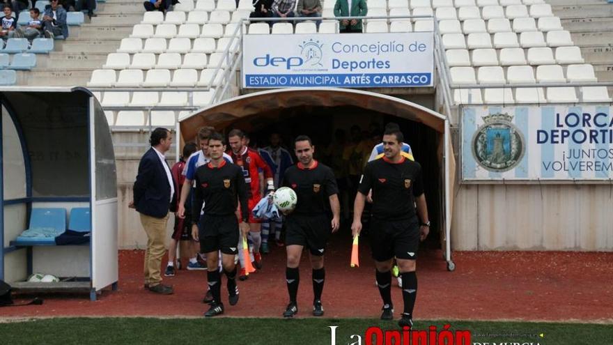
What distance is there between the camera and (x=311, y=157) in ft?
27.3

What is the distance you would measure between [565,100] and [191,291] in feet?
25.7

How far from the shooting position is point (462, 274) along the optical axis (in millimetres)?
10938

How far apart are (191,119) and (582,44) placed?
984 cm

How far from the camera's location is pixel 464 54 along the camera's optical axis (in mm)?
16328

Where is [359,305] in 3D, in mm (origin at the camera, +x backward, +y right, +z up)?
(-8844, 592, -1497)

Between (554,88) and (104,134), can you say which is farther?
(554,88)

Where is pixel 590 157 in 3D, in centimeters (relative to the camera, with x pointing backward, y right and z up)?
(-1230, 444, 24)

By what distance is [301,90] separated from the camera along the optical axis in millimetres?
10891

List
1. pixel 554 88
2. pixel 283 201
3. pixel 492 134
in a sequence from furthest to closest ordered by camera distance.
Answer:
pixel 554 88
pixel 492 134
pixel 283 201

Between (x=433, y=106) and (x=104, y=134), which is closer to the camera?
(x=104, y=134)

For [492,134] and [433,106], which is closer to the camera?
[492,134]

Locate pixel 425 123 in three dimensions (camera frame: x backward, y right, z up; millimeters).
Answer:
(-11258, 1701, 708)

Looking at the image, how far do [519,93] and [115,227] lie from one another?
8.23 meters

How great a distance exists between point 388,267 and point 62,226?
4431mm

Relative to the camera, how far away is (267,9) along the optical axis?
57.9 feet

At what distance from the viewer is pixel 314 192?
819 cm

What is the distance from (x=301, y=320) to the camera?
7988 millimetres

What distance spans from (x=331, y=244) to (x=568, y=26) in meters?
8.34

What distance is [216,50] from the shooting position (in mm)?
17344

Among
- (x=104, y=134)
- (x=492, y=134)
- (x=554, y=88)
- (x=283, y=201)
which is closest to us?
(x=283, y=201)

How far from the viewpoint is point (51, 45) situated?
1889cm

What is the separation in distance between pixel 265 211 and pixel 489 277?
3256 mm
